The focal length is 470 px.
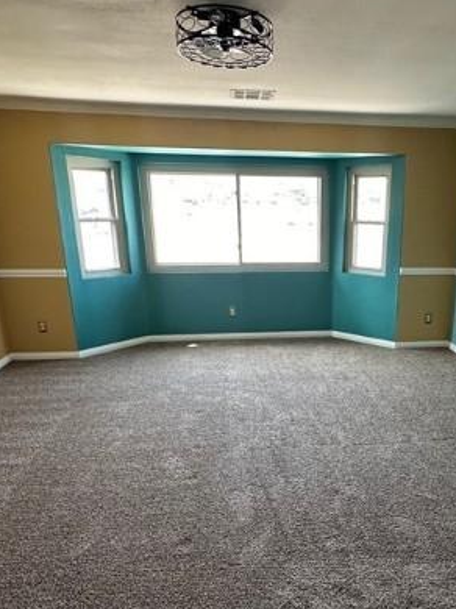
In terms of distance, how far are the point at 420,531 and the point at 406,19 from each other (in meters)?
2.40

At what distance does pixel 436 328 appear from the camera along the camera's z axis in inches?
195

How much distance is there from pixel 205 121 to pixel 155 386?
2.48 metres

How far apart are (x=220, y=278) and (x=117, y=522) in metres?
3.49

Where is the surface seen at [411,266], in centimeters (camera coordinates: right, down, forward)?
(198, -38, 484)

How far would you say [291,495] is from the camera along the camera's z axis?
8.19ft

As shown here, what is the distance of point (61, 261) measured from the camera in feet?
16.5

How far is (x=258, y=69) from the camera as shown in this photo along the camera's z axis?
3.23 metres

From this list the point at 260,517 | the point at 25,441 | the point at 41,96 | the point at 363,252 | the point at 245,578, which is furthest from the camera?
the point at 363,252

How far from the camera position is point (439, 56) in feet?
8.77

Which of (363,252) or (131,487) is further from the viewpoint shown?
(363,252)

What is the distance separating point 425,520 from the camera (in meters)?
2.17

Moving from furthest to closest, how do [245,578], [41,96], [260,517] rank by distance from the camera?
1. [41,96]
2. [260,517]
3. [245,578]

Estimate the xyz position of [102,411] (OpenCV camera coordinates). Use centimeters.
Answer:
(-92, 86, 381)

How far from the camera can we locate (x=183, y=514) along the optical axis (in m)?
2.42

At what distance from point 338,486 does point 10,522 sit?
1696 millimetres

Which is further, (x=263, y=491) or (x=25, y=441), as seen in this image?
(x=25, y=441)

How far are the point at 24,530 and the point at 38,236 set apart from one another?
3.14m

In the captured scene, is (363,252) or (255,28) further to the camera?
(363,252)

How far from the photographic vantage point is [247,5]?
7.18ft

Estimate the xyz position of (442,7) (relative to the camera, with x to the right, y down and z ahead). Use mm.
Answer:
(924, -1238, 2019)

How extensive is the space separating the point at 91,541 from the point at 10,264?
3.36 meters

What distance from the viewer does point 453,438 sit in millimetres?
2967
